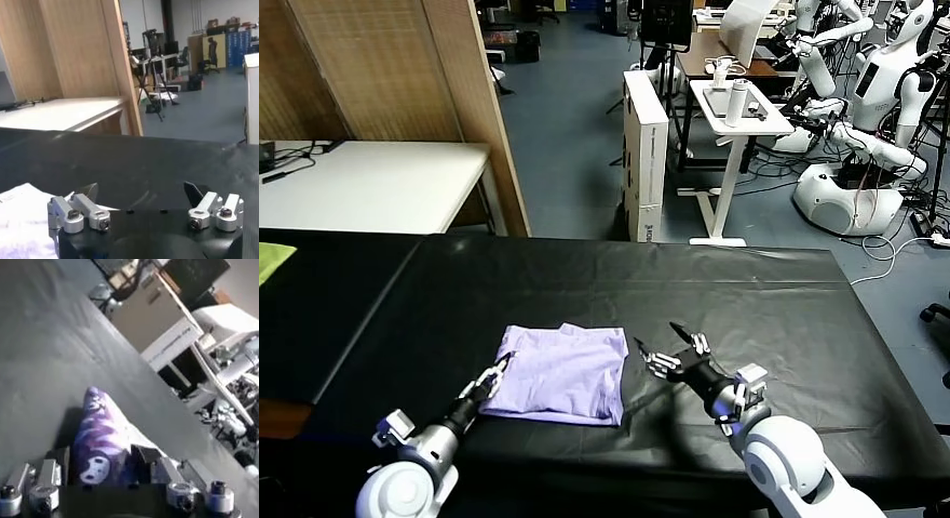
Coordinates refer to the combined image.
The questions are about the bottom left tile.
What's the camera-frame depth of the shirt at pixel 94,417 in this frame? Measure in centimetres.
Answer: I'd say 23.7 centimetres.
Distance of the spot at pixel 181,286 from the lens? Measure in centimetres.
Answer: 222.8 centimetres from the camera.
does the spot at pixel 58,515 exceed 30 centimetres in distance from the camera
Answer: nope
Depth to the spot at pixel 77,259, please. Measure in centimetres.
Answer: Around 489.1 centimetres.
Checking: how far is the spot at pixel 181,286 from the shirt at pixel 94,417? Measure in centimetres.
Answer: About 215.1 centimetres apart.
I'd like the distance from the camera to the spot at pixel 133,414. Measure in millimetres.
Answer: Estimated at 402 millimetres.
